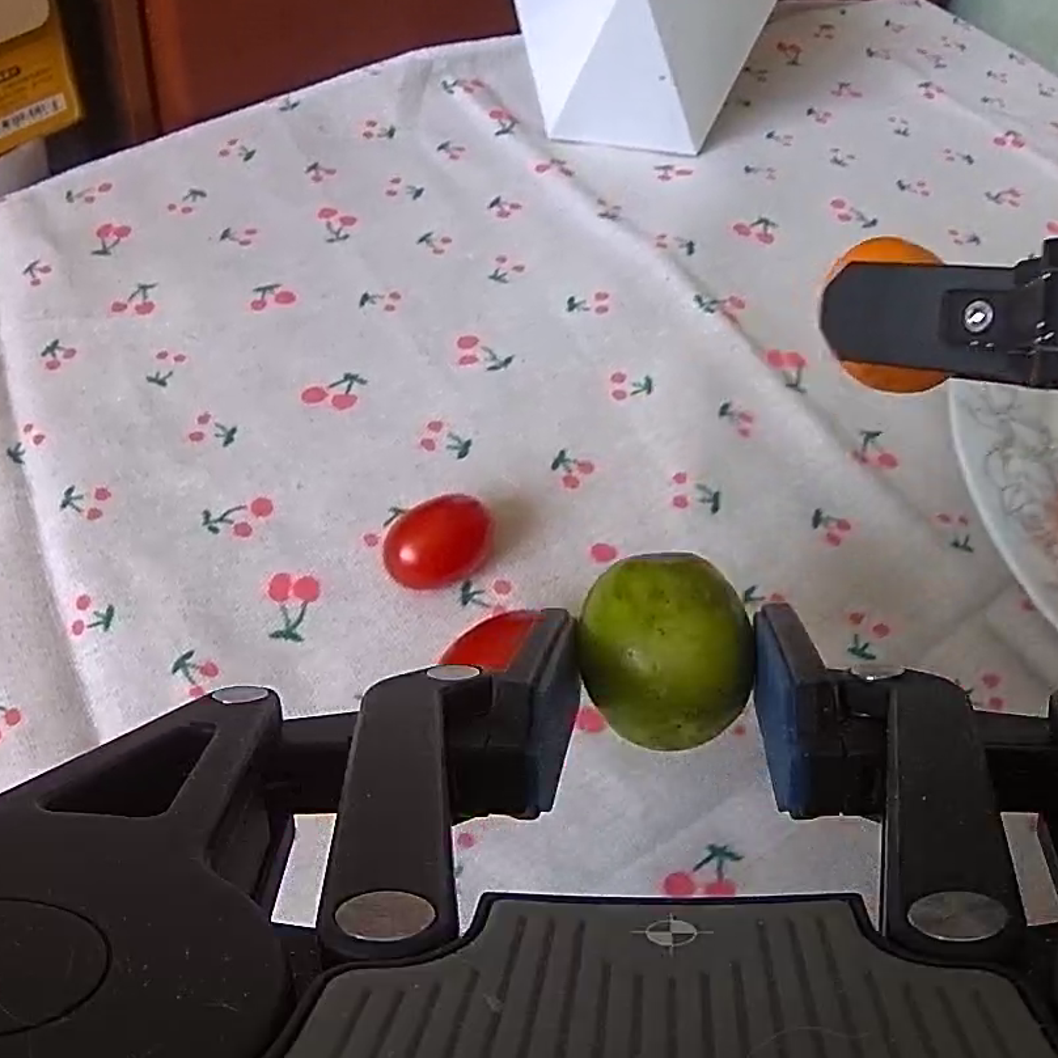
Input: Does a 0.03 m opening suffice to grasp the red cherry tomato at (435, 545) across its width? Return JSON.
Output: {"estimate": true}
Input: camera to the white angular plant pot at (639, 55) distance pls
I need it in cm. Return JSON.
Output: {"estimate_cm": 32}
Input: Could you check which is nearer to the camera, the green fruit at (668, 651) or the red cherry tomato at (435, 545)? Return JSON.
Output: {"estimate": "green fruit"}
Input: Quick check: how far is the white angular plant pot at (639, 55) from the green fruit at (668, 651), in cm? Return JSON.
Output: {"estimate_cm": 24}
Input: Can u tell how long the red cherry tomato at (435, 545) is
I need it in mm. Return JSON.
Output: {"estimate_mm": 26}
